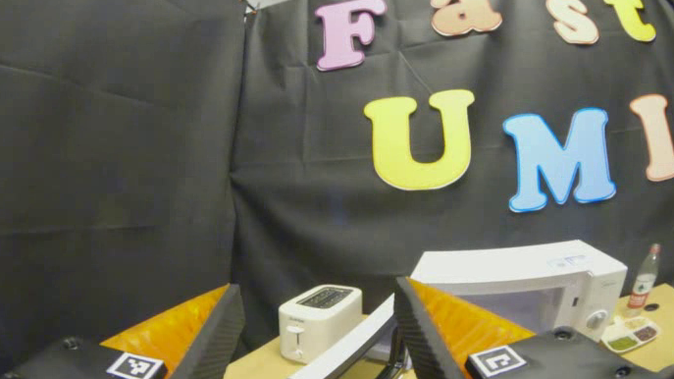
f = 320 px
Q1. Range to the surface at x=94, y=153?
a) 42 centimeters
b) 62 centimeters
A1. b

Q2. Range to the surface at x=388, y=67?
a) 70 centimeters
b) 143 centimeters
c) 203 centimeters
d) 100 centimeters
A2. d

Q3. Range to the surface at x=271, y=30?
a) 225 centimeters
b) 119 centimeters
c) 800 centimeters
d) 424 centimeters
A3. b

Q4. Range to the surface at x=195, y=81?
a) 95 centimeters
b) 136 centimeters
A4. a

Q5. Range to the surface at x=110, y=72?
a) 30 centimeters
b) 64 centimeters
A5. b

